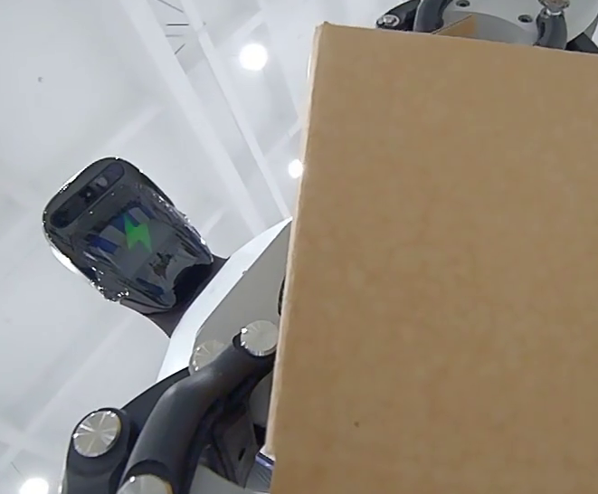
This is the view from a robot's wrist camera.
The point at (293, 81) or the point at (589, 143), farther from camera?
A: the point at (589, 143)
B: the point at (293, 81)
B
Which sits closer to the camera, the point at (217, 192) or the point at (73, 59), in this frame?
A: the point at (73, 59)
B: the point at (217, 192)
A
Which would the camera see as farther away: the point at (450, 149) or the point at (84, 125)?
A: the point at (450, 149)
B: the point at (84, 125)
B
